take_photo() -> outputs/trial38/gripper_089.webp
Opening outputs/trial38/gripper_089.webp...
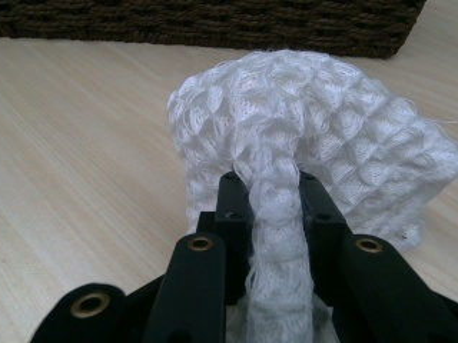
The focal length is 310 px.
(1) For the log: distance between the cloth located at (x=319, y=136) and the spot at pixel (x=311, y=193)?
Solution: Around 25 mm, point to point.
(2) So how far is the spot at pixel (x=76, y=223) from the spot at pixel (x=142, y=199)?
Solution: The distance is about 34 mm.
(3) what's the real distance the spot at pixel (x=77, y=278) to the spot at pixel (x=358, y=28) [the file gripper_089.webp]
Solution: It's about 227 mm.
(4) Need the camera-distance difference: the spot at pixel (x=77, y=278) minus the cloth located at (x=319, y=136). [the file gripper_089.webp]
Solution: I'd say 39 mm.
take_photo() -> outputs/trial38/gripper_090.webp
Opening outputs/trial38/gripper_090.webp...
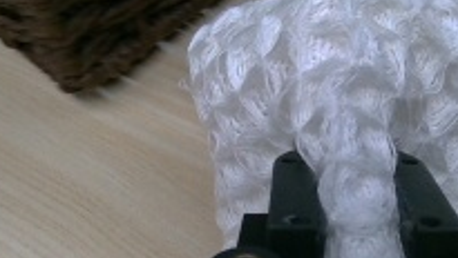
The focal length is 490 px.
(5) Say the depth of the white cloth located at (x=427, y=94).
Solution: Around 95 mm.
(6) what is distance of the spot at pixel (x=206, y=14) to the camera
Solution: 203 mm or so.
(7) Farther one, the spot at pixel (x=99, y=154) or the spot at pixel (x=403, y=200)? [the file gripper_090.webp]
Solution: Farther: the spot at pixel (x=99, y=154)
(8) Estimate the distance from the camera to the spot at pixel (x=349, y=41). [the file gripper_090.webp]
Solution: I'd estimate 93 mm.
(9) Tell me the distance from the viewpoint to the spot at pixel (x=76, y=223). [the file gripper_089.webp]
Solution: It's 158 mm away.
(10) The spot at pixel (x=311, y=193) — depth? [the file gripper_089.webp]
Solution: That's 88 mm.
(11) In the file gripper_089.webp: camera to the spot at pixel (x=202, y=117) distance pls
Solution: I'd say 110 mm.
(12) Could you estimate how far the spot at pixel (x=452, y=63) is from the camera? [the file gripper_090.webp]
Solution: 96 mm.
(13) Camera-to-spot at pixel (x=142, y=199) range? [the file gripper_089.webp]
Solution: About 166 mm from the camera.
